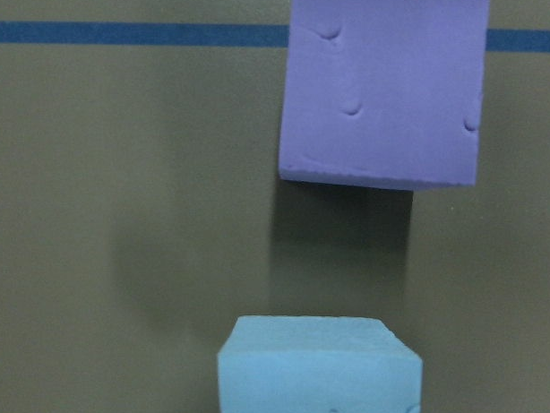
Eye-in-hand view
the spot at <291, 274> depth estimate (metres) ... 0.188
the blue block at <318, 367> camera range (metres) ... 0.117
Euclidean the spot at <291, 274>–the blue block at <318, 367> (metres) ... 0.073
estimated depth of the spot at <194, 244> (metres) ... 0.189
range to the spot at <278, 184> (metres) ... 0.188
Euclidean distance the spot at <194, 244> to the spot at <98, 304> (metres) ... 0.053
